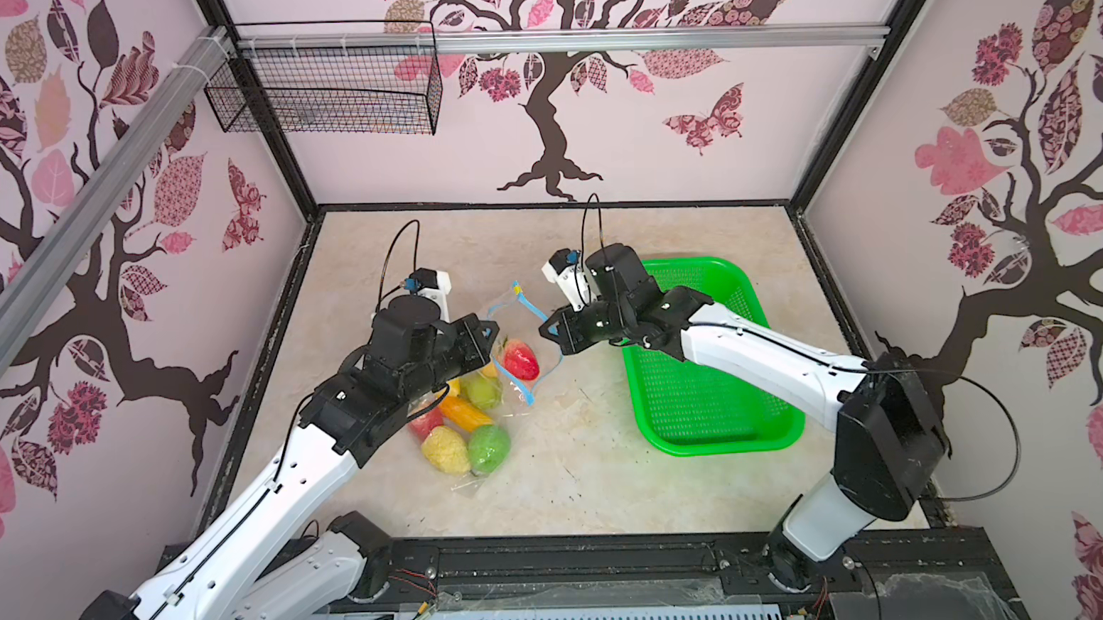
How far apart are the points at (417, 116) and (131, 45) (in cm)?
40.0
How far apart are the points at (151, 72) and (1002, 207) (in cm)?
125.6
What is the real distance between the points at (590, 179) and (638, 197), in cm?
13.6
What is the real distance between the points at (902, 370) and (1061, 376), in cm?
40.6
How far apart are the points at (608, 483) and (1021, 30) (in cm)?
88.8
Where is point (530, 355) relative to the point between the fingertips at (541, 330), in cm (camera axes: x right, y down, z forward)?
-1.7, 4.1, 0.8
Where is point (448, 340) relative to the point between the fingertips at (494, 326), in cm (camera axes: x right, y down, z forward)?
-5.0, 0.3, -10.5
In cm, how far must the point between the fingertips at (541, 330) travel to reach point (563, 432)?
20.6
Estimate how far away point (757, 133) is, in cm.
116.2
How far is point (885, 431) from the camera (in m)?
0.445
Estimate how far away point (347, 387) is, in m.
0.529
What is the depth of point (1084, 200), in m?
0.631
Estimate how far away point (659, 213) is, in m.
1.215
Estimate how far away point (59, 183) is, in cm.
61.4
